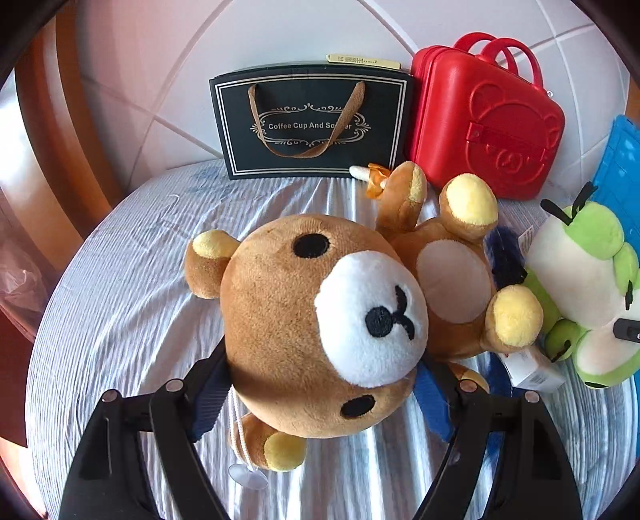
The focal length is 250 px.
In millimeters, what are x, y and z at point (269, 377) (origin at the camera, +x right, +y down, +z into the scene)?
(-17, 37, 79)

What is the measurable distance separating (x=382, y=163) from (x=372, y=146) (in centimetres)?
3.4

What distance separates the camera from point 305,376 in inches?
3.03

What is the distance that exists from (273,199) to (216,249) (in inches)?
9.84

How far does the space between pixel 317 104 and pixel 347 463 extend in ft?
1.282

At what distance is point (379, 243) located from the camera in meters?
0.098

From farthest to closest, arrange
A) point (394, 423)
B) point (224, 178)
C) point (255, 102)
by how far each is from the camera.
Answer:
point (224, 178) > point (255, 102) > point (394, 423)

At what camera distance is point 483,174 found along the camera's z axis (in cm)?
29.5

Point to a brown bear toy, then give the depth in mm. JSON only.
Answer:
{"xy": [320, 320], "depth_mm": 78}

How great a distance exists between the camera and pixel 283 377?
7.8 centimetres

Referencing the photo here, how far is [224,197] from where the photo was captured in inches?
13.61

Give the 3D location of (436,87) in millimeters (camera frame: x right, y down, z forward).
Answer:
(151, -237, 224)

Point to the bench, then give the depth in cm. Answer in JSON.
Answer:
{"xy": [119, 300], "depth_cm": 23.3}

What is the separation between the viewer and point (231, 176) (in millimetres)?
369

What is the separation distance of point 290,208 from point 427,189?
0.215 metres

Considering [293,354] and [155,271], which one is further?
[155,271]

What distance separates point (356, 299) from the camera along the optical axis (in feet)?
0.246

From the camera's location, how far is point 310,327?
0.079m

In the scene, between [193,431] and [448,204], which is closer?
[193,431]
